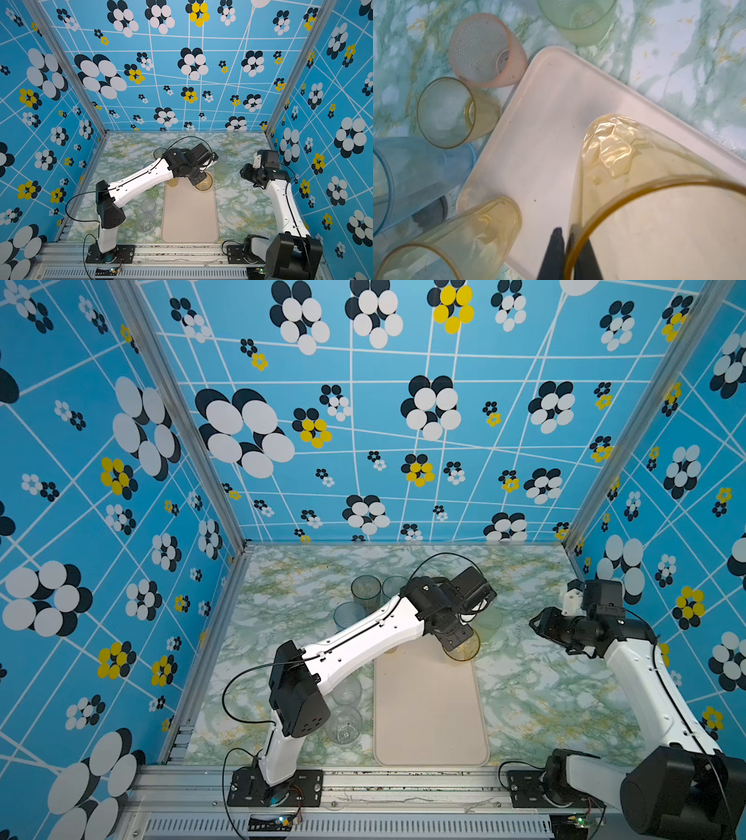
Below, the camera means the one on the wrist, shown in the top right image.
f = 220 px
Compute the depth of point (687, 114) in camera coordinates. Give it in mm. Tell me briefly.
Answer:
The camera is separated from point (687, 114) by 262 millimetres.
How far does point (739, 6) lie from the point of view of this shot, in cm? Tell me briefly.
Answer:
Along the camera's viewing axis, point (739, 6) is 23.6 centimetres out.
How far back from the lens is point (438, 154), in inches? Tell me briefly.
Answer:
Point (438, 154) sits 10.3 inches from the camera.
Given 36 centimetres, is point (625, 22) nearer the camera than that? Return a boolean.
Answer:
true
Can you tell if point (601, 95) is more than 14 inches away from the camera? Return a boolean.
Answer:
false
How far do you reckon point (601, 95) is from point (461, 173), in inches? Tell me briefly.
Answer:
A straight line from point (601, 95) to point (461, 173) would be 8.1 inches long.
